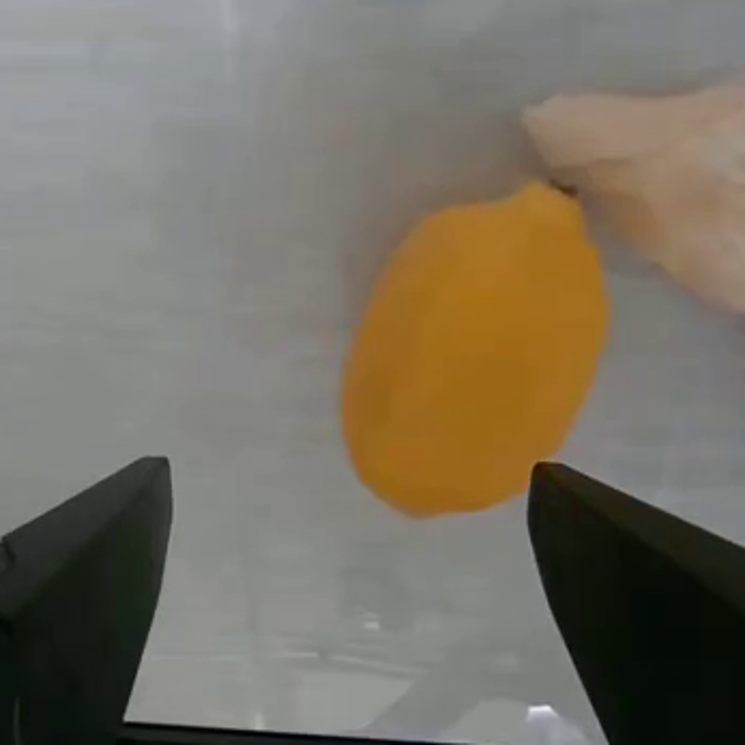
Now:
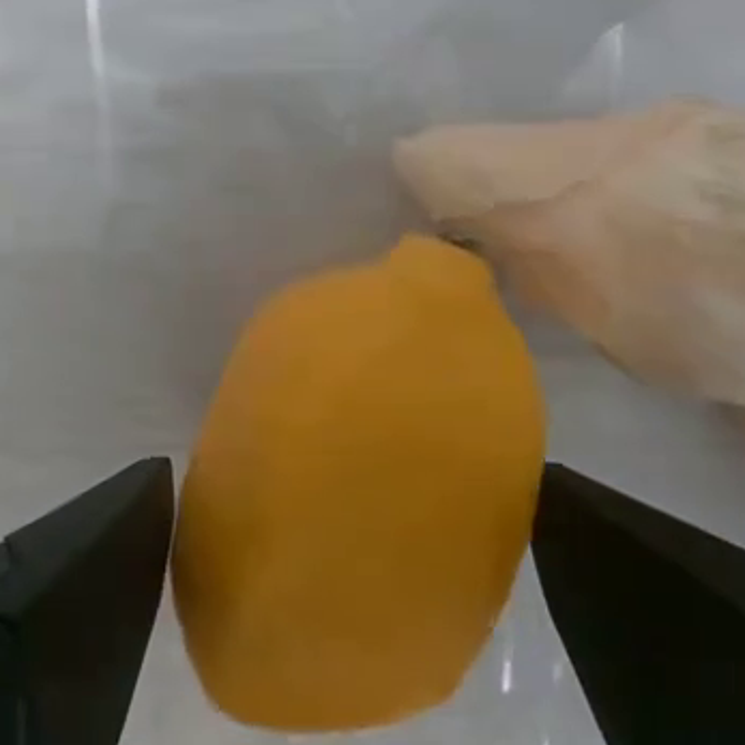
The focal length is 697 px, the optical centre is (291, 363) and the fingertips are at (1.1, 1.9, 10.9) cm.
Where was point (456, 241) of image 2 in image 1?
[562, 187]
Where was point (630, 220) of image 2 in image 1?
[690, 178]
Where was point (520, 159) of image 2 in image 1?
[617, 128]
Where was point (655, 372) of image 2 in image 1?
[700, 289]
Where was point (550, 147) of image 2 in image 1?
[640, 120]
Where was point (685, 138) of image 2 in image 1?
[740, 121]
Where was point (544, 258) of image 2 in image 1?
[626, 200]
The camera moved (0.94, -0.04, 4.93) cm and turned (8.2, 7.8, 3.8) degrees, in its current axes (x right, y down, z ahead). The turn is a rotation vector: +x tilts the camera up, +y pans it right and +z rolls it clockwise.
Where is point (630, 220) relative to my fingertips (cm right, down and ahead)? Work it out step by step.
In image 1: (690, 178)
Lens distortion: small
Without the rotation = (690, 178) rotated by (-8.2, -7.8, -3.8) degrees = (555, 269)
Disparity in x = 555 − 630 = -75 px
Pixels from centre = 555 − 291 = 264 px
Depth = (focal length × move right − pixels from centre × move ahead) / disparity = (697 × 0.94 − 264 × 4.93) / (-75) = (655.18 − 1301.52) / (-75) = -646.34 / (-75) = 8.6 cm
Right of the camera = (x − centre x) × depth / focal length = (630 − 291) × 8.6 / 697 = 4.2 cm
Down from the camera = (y − centre y) × depth / focal length = (220 − 363) × 8.6 / 697 = -1.8 cm
Offset = (right, down, depth) − fingertips = (4.2, -1.8, 8.6) − (1.1, 1.9, 10.9) = (3.1, -3.7, -2.3) cm
Between the fingers? no
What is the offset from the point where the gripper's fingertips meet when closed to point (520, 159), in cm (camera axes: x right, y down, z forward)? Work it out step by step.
In image 1: (617, 128)
Lens distortion: small
Without the rotation = (617, 128) rotated by (-8.2, -7.8, -3.8) degrees = (487, 227)
Disparity in y = 227 − 159 = 68 px
Pixels from centre = 227 − 363 = -136 px
Depth = (focal length × move down − pixels from centre × move ahead) / disparity = (697 × (-0.04) − (-136) × 4.93) / 68 = (-27.88 − (-670.48)) / 68 = 642.6 / 68 = 9.5 cm
Right of the camera = (x − centre x) × depth / focal length = (520 − 291) × 9.5 / 697 = 3.1 cm
Down from the camera = (y − centre y) × depth / focal length = (159 − 363) × 9.5 / 697 = -2.8 cm
Offset = (right, down, depth) − fingertips = (3.1, -2.8, 9.5) − (1.1, 1.9, 10.9) = (2.0, -4.7, -1.4) cm
Between the fingers? no
